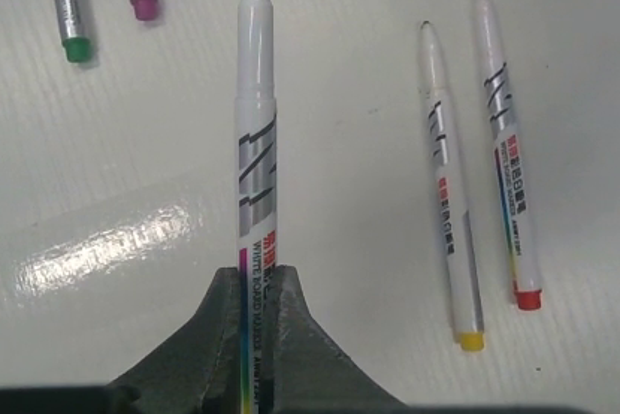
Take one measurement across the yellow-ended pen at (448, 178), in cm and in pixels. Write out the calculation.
Actual size ≈ 13.1 cm
Edge pixels: (428, 21), (471, 351)
Size in pixels = √((471 − 428)² + (351 − 21)²) = 333 px
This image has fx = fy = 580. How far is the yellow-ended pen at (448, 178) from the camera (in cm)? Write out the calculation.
Depth = focal length × actual size ÷ size in pixels = 580 × 13.1 ÷ 333 = 22.8 cm
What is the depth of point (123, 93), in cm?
23.3
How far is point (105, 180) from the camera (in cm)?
23.2
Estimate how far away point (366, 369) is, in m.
0.230
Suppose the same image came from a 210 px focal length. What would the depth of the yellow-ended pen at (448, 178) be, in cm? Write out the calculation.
Depth = focal length × actual size ÷ size in pixels = 210 × 13.1 ÷ 333 = 8.3 cm
